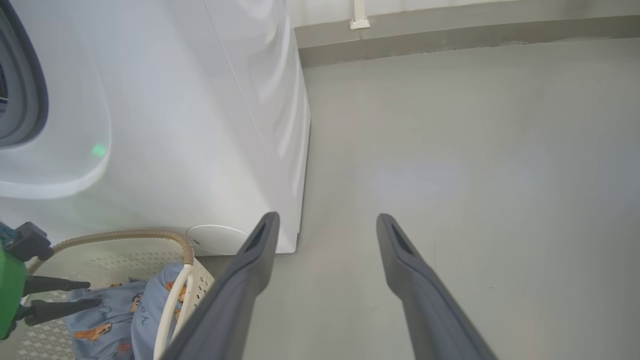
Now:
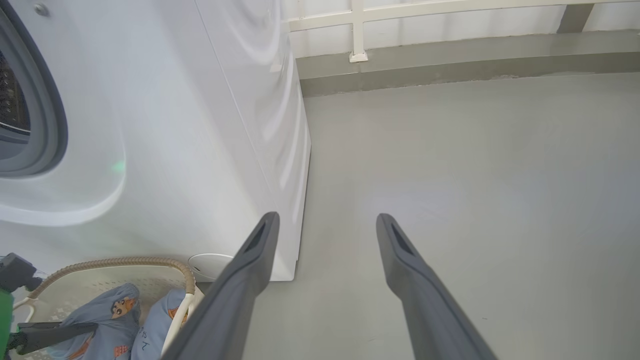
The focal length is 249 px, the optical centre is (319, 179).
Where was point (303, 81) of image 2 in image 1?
[301, 50]
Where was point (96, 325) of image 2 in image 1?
[99, 300]
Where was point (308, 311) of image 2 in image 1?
[310, 282]
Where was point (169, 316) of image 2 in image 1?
[166, 289]
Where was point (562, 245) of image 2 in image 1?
[571, 214]
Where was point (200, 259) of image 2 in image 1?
[198, 232]
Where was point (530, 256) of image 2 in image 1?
[537, 226]
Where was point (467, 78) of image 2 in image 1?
[475, 45]
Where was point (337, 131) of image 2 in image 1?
[338, 103]
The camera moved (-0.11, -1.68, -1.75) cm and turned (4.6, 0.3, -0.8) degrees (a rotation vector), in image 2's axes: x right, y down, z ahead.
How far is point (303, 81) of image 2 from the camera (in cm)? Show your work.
In image 1: (301, 50)
Lens distortion: small
Corrected for the turn = (301, 50) rotated by (-4.6, -0.3, 0.8) degrees = (302, 74)
Disparity in y = 74 - 81 = -7 px, too small to triangulate
Depth: about 91.0 cm
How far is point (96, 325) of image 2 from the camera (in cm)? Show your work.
In image 1: (99, 300)
Lens distortion: too large to triangulate
Depth: about 31.9 cm
